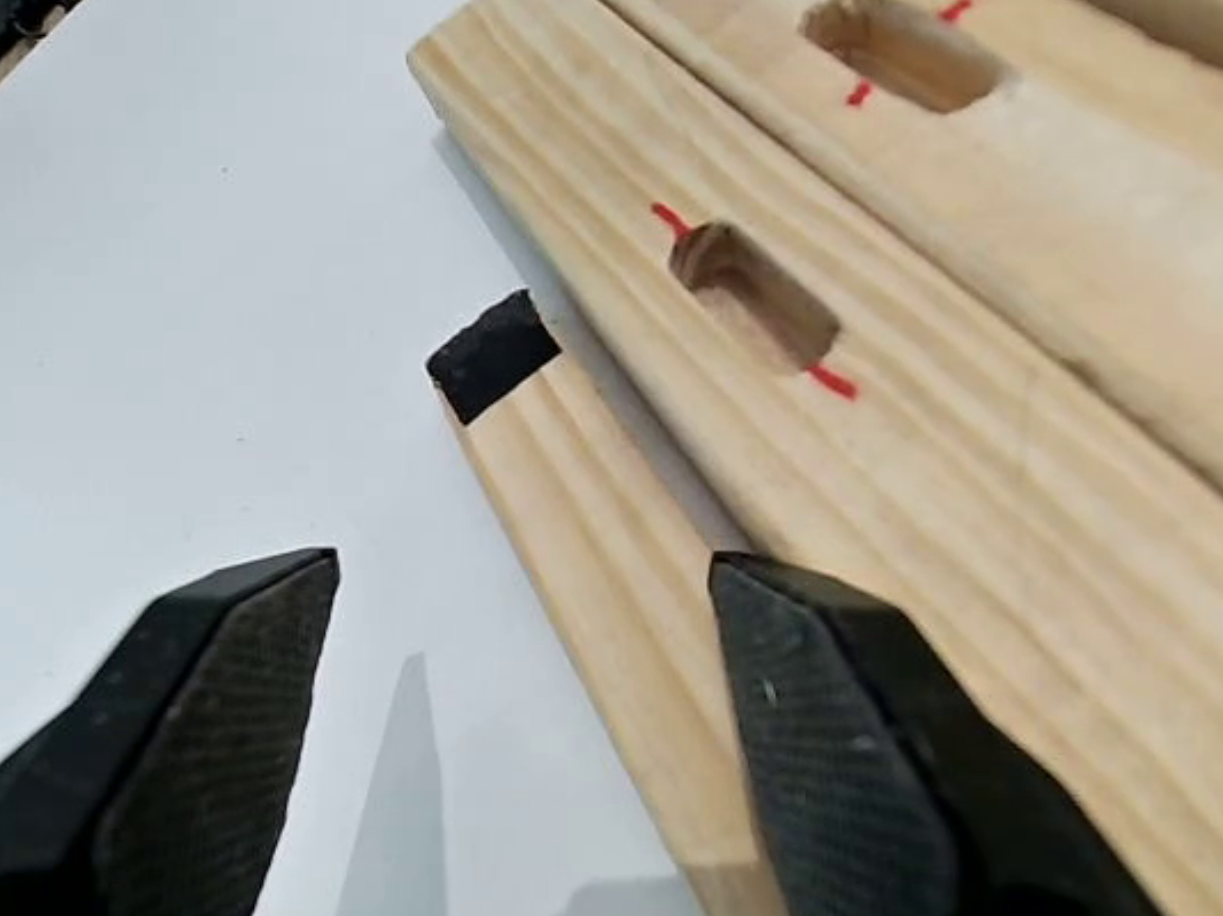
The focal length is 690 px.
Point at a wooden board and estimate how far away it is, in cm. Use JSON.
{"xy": [1068, 565], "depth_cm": 7.8}
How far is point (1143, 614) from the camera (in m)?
0.074
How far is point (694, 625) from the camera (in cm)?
9.9
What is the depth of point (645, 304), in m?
0.112
